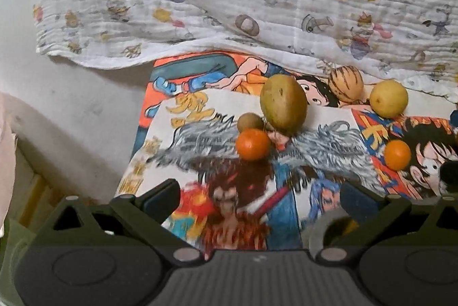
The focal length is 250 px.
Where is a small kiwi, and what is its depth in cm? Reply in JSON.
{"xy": [250, 121], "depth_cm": 26.0}
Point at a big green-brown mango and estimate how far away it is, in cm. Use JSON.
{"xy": [284, 102], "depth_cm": 26.5}
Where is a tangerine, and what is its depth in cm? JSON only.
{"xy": [253, 143], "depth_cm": 23.5}
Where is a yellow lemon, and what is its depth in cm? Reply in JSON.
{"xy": [389, 99], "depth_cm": 31.6}
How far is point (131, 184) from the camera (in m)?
0.181
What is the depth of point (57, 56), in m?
0.377
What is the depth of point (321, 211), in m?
0.204
